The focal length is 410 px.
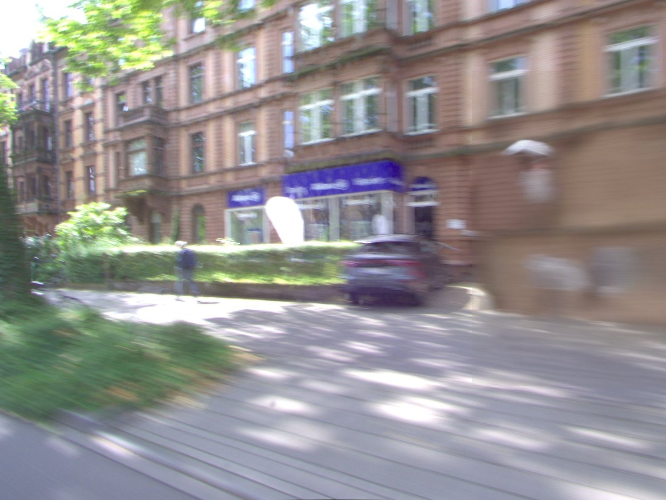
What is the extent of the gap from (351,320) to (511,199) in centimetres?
958

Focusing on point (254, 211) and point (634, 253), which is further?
point (254, 211)

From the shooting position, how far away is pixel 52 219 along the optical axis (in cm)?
3011

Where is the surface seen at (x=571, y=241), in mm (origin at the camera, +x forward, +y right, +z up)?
(13393, 7800, 285)

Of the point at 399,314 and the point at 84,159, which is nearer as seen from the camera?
the point at 399,314

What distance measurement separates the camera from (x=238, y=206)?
21.1 m

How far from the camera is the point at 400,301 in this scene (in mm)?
10572

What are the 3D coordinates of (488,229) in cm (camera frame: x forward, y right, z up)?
(1537, 582, 72)

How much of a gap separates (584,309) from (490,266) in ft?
21.5

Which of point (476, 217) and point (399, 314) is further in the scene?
point (476, 217)

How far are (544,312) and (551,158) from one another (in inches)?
281

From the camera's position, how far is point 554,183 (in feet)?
46.7

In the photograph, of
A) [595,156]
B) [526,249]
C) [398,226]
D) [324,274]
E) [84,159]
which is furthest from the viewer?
[84,159]

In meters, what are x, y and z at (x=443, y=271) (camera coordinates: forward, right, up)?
(12.54, 3.38, -0.63)

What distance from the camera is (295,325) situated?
785 cm

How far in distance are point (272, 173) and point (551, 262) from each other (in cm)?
1250

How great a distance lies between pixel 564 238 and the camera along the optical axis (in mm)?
13507

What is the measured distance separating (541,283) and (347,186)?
7.73 m

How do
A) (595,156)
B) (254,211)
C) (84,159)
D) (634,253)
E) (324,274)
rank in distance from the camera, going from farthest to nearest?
(84,159) > (254,211) > (595,156) > (324,274) > (634,253)

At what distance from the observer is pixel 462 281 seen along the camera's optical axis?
14959 mm

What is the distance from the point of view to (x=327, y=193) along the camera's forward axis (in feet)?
53.5

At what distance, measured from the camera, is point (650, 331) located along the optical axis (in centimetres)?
669

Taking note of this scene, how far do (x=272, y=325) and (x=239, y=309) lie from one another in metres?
2.56
